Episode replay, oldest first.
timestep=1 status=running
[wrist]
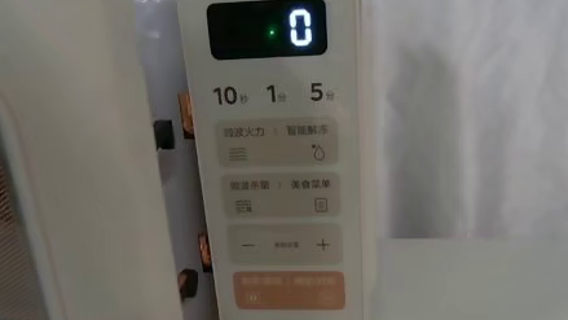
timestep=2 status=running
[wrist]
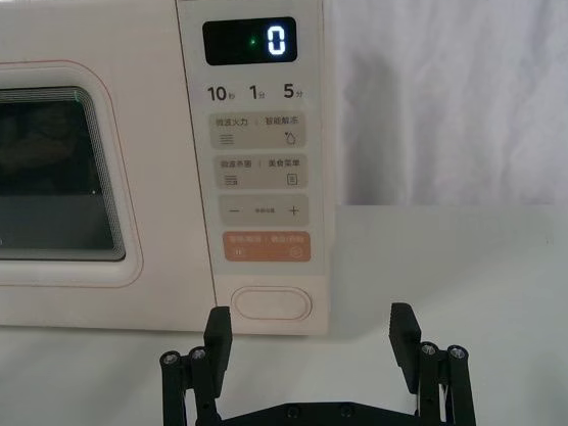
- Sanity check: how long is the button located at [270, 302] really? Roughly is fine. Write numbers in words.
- Six centimetres
